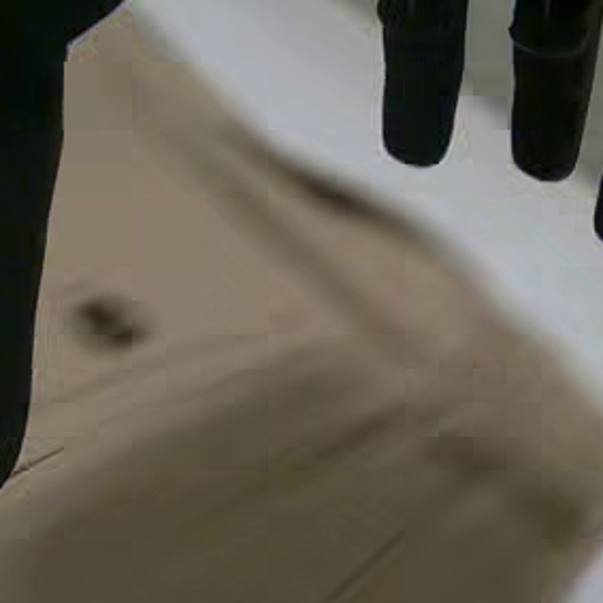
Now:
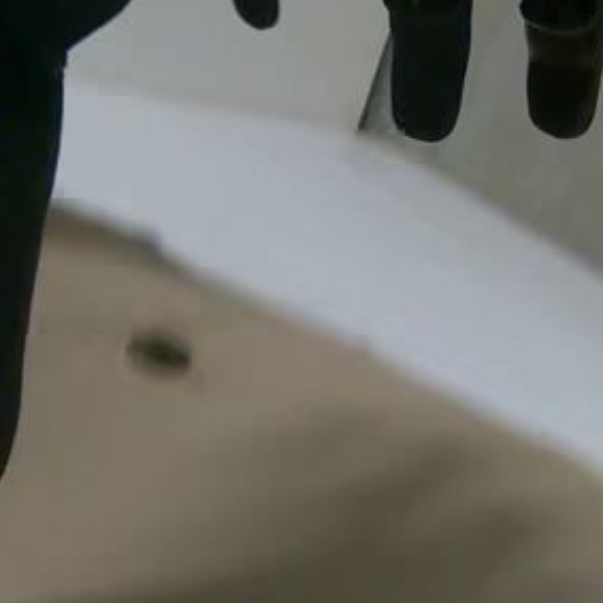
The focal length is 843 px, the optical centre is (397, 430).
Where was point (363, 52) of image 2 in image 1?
out of view
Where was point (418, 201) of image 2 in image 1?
out of view
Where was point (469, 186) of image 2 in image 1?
out of view
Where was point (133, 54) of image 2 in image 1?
out of view
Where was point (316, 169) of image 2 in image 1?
out of view
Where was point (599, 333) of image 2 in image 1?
[303, 35]
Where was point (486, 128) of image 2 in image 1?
out of view
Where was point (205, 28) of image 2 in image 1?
out of view
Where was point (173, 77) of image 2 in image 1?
out of view
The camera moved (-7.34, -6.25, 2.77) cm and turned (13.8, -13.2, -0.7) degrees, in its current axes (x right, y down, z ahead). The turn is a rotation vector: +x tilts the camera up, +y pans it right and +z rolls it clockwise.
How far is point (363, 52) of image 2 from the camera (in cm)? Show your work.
Match in image 1: out of view, so can't triangulate
Estimated depth ≈ 89.6 cm
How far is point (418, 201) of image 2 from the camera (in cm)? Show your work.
Match in image 1: out of view, so can't triangulate
Estimated depth ≈ 79.3 cm
